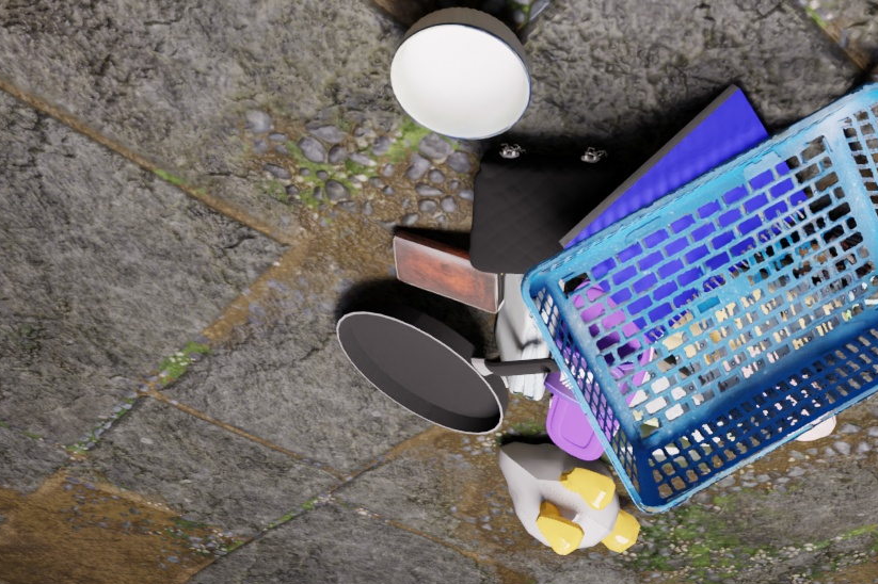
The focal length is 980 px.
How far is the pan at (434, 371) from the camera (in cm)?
112.7
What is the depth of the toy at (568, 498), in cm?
139.9
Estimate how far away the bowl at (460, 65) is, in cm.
83.3
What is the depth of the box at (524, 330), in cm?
109.8
